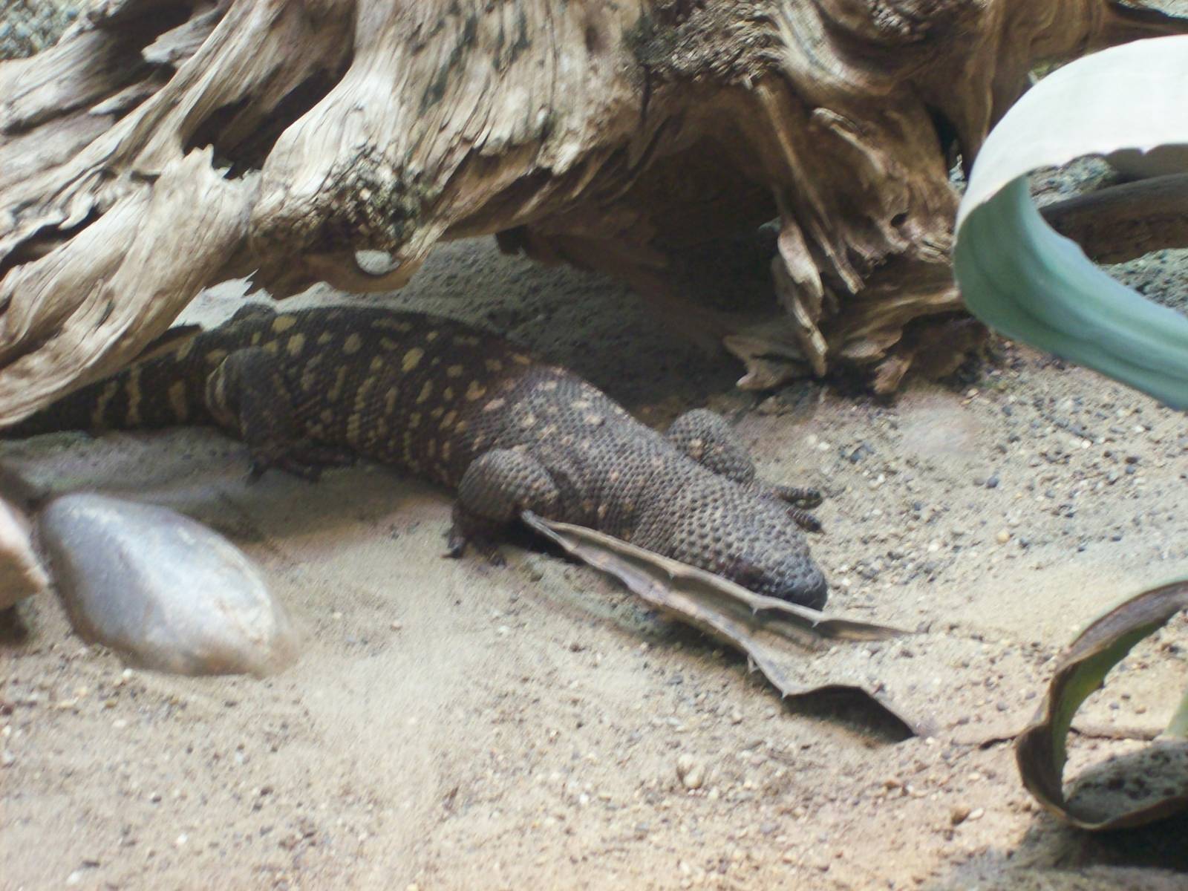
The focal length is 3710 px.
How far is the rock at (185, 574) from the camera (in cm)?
180.0
